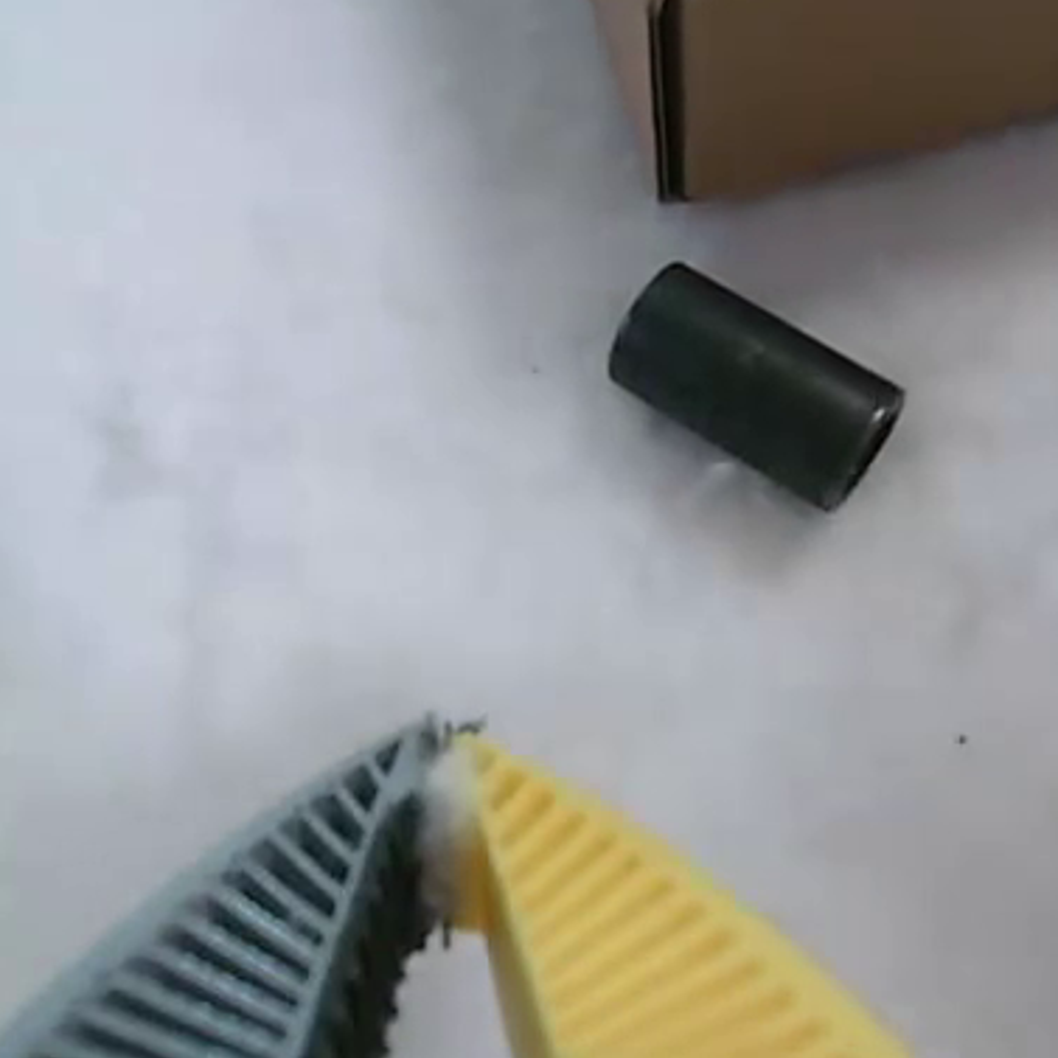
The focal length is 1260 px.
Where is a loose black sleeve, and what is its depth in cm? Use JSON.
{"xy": [756, 385], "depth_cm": 16.4}
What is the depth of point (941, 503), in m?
0.169
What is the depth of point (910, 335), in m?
0.179
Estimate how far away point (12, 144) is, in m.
0.221
